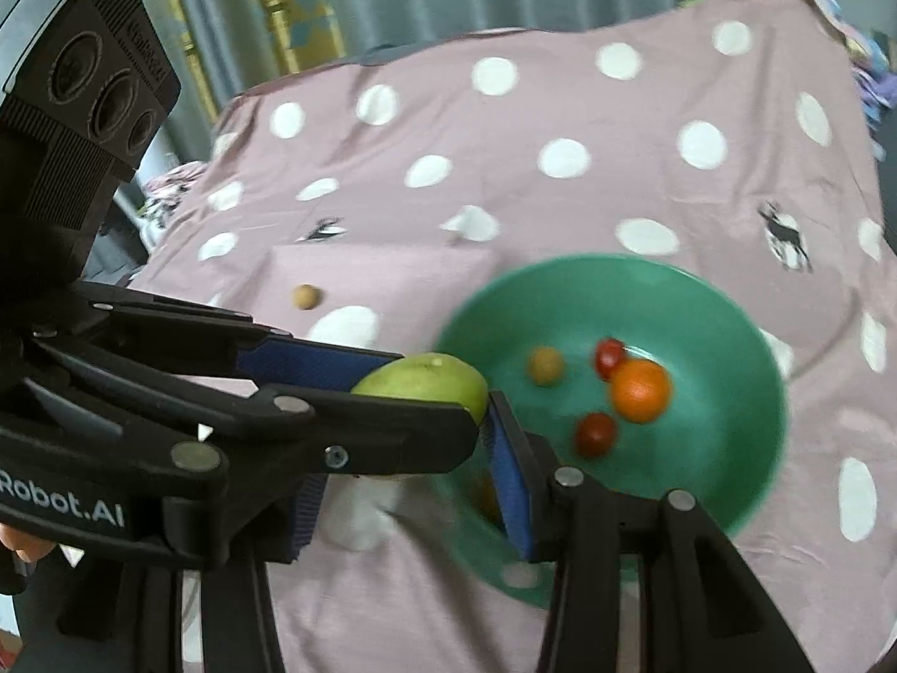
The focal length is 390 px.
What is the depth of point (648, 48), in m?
0.411
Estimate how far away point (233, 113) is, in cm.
67.3
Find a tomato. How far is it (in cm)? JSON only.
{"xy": [596, 432], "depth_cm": 20.6}
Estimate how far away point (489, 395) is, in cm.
10.9
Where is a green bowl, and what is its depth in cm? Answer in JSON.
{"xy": [716, 443], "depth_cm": 17.8}
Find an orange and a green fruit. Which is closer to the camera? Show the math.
Orange: at (642, 386), depth ≈ 20.7 cm
Green fruit: at (427, 377), depth ≈ 10.1 cm
Comparison: 10.1 < 20.7
Closer to the camera: green fruit
